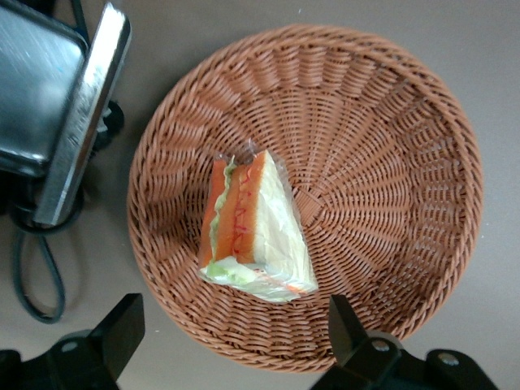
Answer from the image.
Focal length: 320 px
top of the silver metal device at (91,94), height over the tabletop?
It reaches 82 mm.
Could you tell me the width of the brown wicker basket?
Something like 290 mm.
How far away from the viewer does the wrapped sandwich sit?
Approximately 188 mm.
